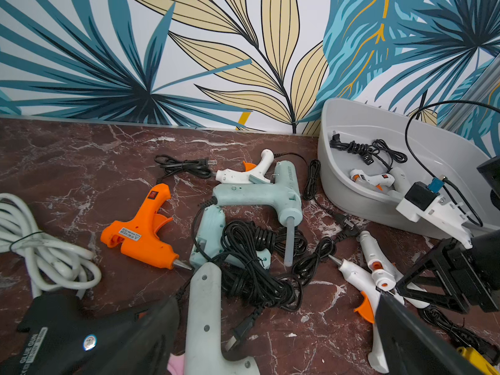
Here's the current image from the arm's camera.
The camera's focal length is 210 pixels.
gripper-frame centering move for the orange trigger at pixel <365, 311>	right 13.0 cm / down 20.5 cm
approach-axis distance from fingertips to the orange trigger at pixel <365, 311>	13.5 cm
